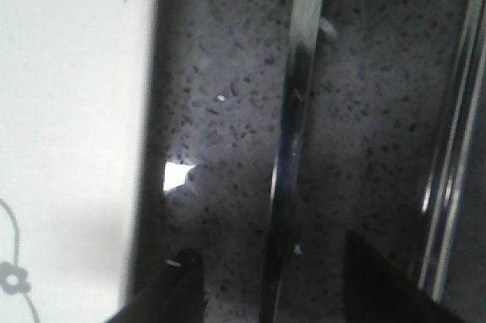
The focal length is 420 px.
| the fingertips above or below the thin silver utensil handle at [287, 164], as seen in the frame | below |
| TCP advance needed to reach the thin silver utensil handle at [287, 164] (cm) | 2 |
